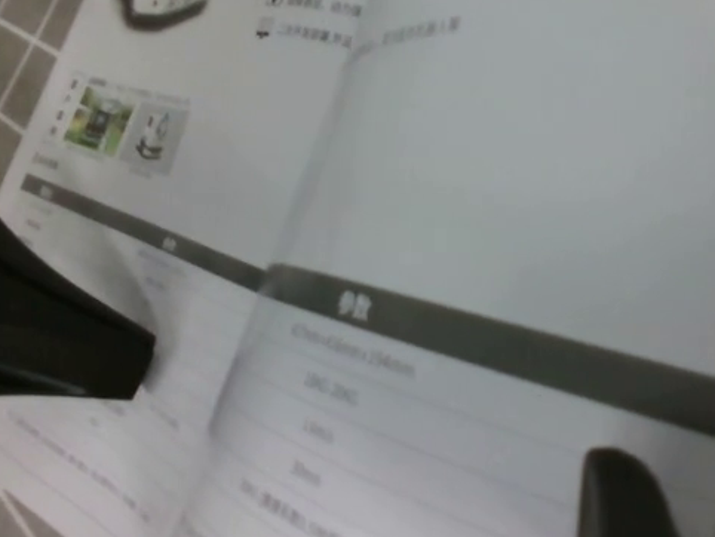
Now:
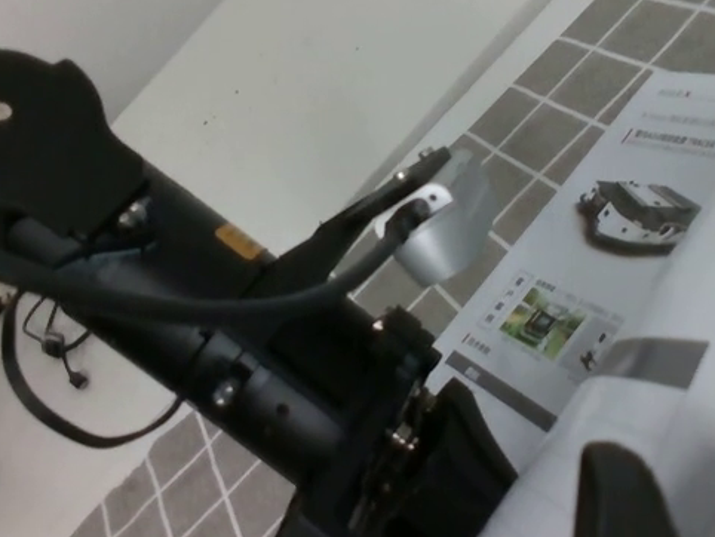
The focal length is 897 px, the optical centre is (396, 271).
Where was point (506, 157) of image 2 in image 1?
out of view
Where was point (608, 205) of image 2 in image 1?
out of view
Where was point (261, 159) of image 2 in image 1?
out of view
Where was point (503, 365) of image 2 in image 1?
[72, 175]
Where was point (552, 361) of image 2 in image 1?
[113, 158]
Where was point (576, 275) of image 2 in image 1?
[121, 63]
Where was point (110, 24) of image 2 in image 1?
out of view
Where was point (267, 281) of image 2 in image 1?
moved
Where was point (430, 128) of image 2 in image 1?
out of view
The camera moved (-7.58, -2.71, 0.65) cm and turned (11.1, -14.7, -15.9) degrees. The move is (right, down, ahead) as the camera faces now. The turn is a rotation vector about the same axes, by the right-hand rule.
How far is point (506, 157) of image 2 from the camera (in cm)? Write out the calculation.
Same point in image 1: out of view, so can't triangulate
Depth ≈ 48.3 cm
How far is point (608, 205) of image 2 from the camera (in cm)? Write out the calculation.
Same point in image 1: out of view, so can't triangulate
Depth ≈ 41.0 cm
